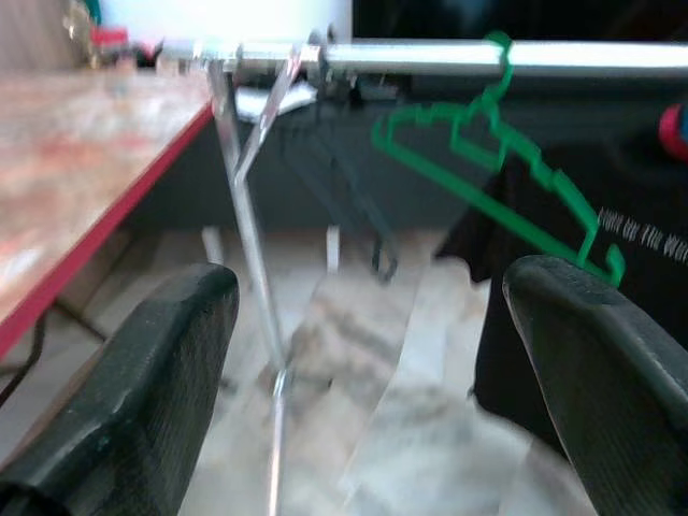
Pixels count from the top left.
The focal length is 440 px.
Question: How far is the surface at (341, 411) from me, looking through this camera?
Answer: 103.3 centimeters, roughly.

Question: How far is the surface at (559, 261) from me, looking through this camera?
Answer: 9.6 centimeters, roughly.

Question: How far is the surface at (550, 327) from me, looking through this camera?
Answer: 8.5 centimeters, roughly.

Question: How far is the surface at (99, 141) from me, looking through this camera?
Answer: 46.7 centimeters, roughly.

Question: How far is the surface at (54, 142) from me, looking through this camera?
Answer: 45.9 centimeters, roughly.

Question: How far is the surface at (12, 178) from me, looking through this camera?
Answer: 38.2 centimeters, roughly.

